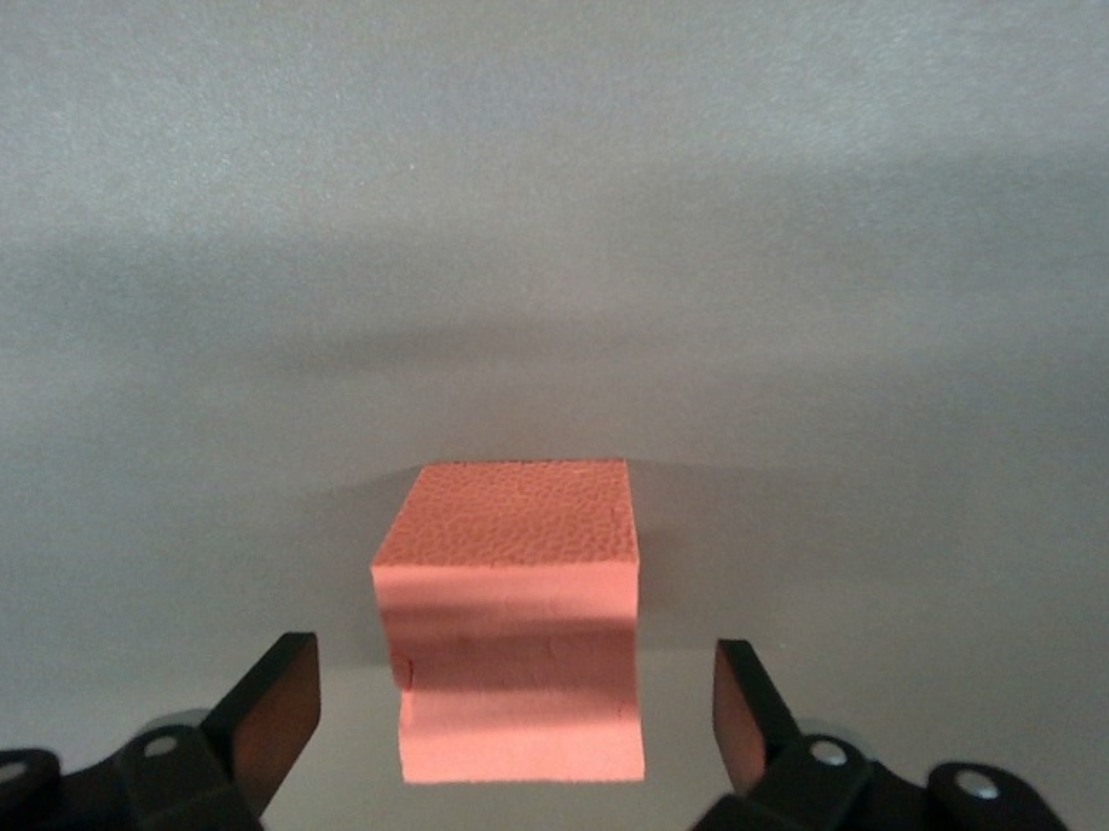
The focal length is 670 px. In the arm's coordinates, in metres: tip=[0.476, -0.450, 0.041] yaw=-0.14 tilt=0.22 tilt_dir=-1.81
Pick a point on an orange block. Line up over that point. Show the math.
Orange block: at (513, 624)
Spot straight below the gripper: (517, 676)
Error right in the image ≈ 0.001 m
Error up in the image ≈ 0.023 m
Image right, in the arm's axes = (cos(yaw), sin(yaw)) = (cos(-0.14), sin(-0.14)) = (0.990, -0.140)
Image up, in the arm's axes = (-sin(yaw), cos(yaw)) = (0.140, 0.990)
Move = error right × image right + error up × image up = 0.001 × (0.990, -0.140) + 0.023 × (0.140, 0.990) = (0.004, 0.023) m
New position = tip + move = (0.476, -0.450) + (0.004, 0.023) = (0.480, -0.427) m
Distance to move = √(0.004² + 0.023²) = 0.023 m
Lined up to begin with (within 0.02 m)? 0.023 ≥ 0.02, so no
